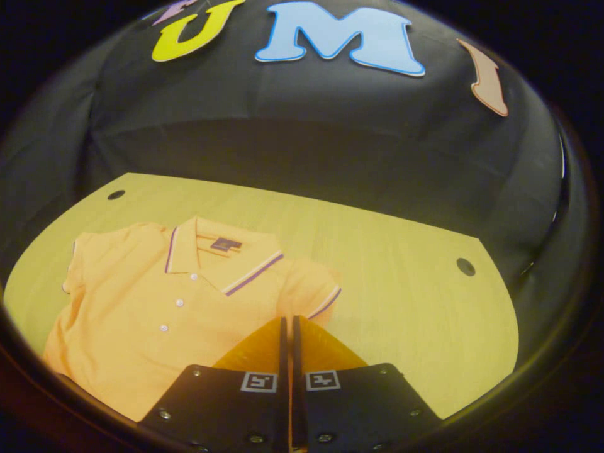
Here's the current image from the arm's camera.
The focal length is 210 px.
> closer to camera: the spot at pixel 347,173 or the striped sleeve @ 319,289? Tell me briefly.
Closer: the striped sleeve @ 319,289
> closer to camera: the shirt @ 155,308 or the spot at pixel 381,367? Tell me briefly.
Closer: the spot at pixel 381,367
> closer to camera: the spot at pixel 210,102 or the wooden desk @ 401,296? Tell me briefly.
Closer: the wooden desk @ 401,296
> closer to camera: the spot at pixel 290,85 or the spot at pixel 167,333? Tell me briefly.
Closer: the spot at pixel 167,333
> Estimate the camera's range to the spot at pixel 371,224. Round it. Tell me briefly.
Estimated at 37 centimeters.
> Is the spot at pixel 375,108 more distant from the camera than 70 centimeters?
no
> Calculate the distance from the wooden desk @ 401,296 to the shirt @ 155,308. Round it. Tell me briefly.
Around 30 centimeters.
